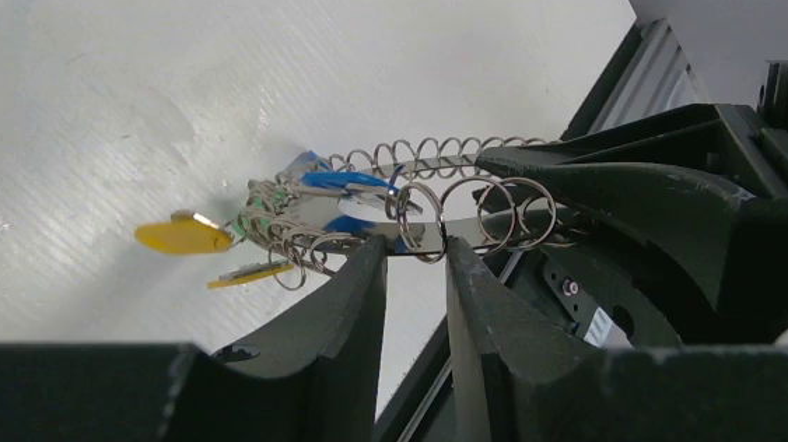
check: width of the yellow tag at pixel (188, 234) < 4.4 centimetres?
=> yes
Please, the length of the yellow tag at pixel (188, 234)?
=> Judging from the image, the yellow tag at pixel (188, 234) is about 4.6 centimetres long.
